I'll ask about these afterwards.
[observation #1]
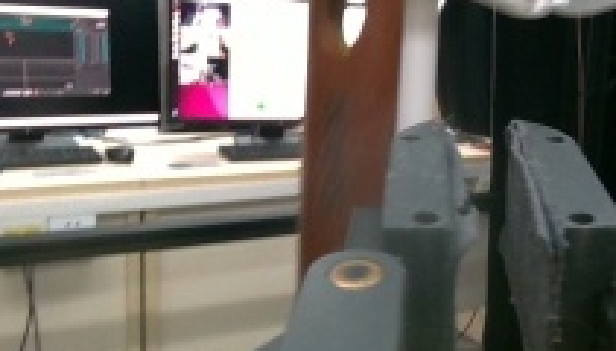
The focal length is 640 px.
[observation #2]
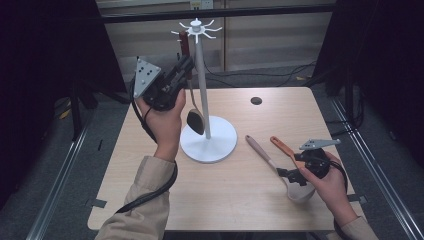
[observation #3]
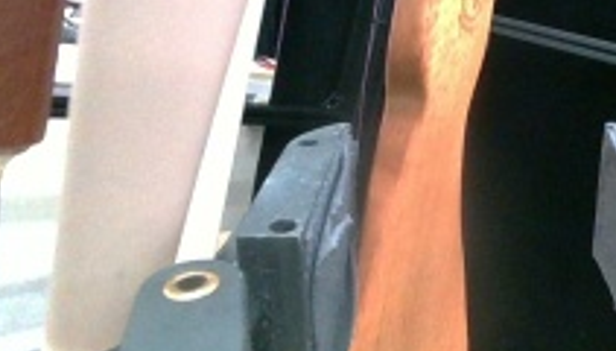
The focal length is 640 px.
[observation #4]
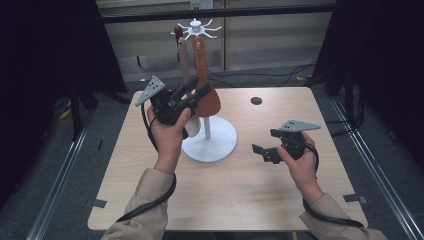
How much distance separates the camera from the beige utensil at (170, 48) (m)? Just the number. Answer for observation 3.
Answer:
0.09
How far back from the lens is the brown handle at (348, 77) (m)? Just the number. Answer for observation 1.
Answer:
0.12
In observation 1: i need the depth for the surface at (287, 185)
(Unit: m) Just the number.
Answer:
1.42
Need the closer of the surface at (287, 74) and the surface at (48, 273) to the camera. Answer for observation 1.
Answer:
surface at (48, 273)
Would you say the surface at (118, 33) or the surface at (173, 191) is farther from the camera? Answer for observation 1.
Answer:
surface at (118, 33)
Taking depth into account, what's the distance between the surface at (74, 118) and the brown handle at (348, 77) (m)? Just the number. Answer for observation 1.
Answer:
1.62
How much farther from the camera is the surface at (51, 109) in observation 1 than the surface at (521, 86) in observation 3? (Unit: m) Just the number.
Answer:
0.35
